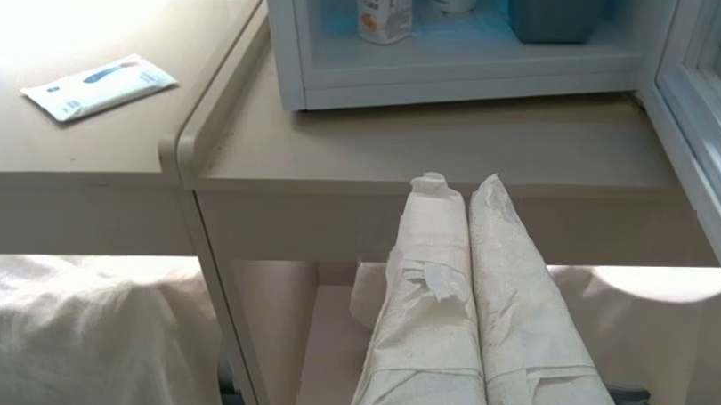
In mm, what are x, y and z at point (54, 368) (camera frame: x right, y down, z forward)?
(-422, 232, 826)

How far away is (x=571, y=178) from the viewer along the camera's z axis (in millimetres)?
477

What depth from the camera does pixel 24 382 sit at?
0.84 meters

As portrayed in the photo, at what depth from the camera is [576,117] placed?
549mm

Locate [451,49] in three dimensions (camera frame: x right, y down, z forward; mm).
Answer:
(88, -145, 557)

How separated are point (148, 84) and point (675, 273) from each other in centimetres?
65.5

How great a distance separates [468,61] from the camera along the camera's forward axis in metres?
0.54

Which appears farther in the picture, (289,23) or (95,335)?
(95,335)

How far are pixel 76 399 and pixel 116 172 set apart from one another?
493mm

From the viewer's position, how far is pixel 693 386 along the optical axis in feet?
2.44

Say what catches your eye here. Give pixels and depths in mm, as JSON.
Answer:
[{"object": "flat white packet", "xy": [98, 87], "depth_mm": 621}, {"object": "mini fridge", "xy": [287, 33], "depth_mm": 508}, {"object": "tabletop", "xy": [449, 152], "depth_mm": 512}, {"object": "dark bin", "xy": [560, 0], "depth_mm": 524}]

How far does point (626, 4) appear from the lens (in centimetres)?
54.9

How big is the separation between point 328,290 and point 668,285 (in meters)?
0.57

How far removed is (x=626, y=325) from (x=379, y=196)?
0.42 metres

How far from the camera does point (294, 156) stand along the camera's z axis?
1.699ft

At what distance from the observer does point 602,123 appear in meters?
0.54

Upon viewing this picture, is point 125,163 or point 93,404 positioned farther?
point 93,404

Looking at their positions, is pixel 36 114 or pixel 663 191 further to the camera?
pixel 36 114
